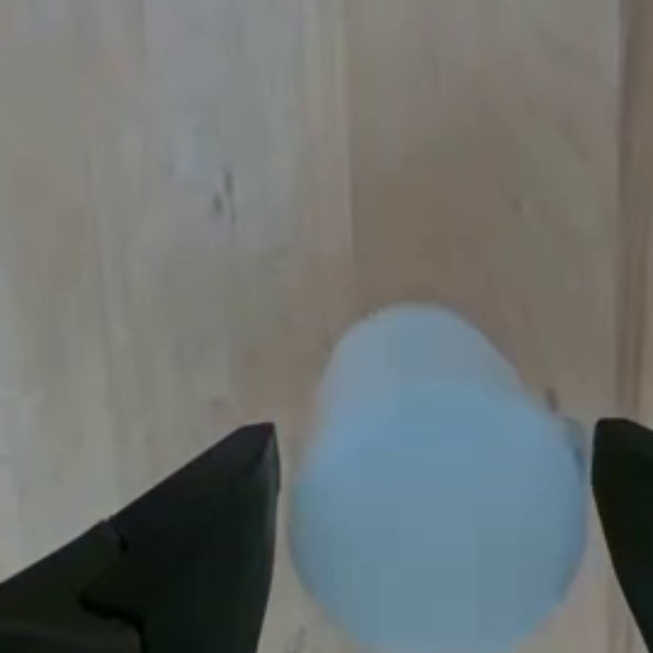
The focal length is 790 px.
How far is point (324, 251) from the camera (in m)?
0.140
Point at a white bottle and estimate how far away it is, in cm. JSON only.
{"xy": [430, 518], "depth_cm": 8.2}
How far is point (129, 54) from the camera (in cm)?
13.5
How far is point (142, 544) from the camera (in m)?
0.069
